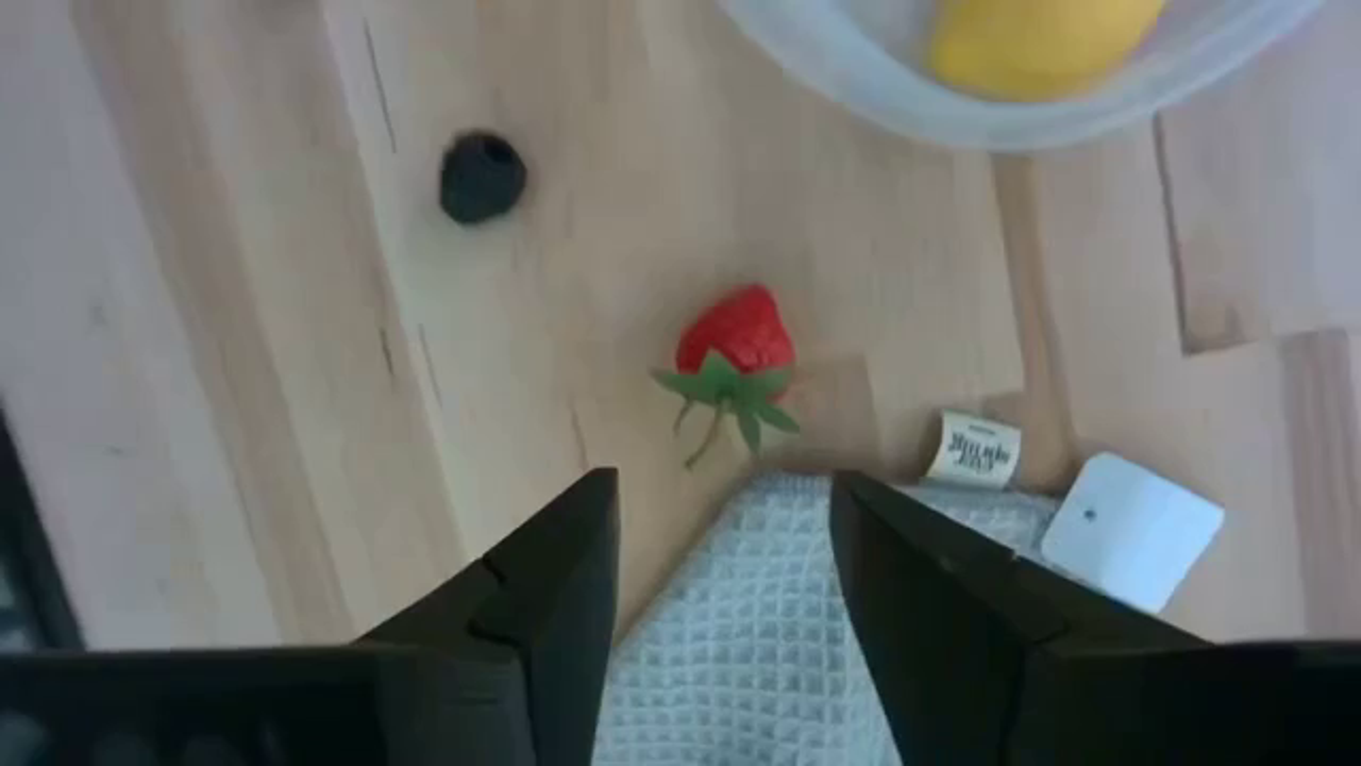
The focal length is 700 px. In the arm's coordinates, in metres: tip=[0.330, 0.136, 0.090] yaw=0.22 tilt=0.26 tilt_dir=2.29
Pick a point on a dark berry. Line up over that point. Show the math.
Dark berry: at (483, 173)
Going straight down, the gripper lands at: (757, 401)
Error right in the image ≈ -0.076 m
Error up in the image ≈ 0.064 m
Image right, in the arm's axes = (cos(yaw), sin(yaw)) = (cos(0.22), sin(0.22)) = (0.976, 0.218)
Image up, in the arm's axes = (-sin(yaw), cos(yaw)) = (-0.218, 0.976)
Move = error right × image right + error up × image up = -0.076 × (0.976, 0.218) + 0.064 × (-0.218, 0.976) = (-0.088, 0.046) m
Goal = tip + move = (0.330, 0.136) + (-0.088, 0.046) = (0.242, 0.182) m
Length of the move = √((-0.088)² + 0.046²) = 0.099 m
Lined up before moving (within 0.02 m)? 0.099 ≥ 0.02, so no
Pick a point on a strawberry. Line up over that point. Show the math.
Strawberry: at (734, 350)
Going straight down, the gripper lands at: (757, 401)
Error right in the image ≈ -0.007 m
Error up in the image ≈ 0.015 m
Image right, in the arm's axes = (cos(yaw), sin(yaw)) = (cos(0.22), sin(0.22)) = (0.976, 0.218)
Image up, in the arm's axes = (-sin(yaw), cos(yaw)) = (-0.218, 0.976)
Move = error right × image right + error up × image up = -0.007 × (0.976, 0.218) + 0.015 × (-0.218, 0.976) = (-0.010, 0.013) m
Goal = tip + move = (0.330, 0.136) + (-0.010, 0.013) = (0.320, 0.149) m
Length of the move = √((-0.010)² + 0.013²) = 0.016 m
Lined up before moving (within 0.02 m)? 0.016 < 0.02, so yes
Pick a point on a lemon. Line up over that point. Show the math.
Lemon: at (1017, 50)
Going straight down, the gripper lands at: (757, 401)
Error right in the image ≈ 0.060 m
Error up in the image ≈ 0.088 m
Image right, in the arm's axes = (cos(yaw), sin(yaw)) = (cos(0.22), sin(0.22)) = (0.976, 0.218)
Image up, in the arm's axes = (-sin(yaw), cos(yaw)) = (-0.218, 0.976)
Move = error right × image right + error up × image up = 0.060 × (0.976, 0.218) + 0.088 × (-0.218, 0.976) = (0.039, 0.099) m
Goal = tip + move = (0.330, 0.136) + (0.039, 0.099) = (0.369, 0.235) m
Length of the move = √(0.039² + 0.099²) = 0.106 m
Lined up before moving (within 0.02 m)? 0.106 ≥ 0.02, so no
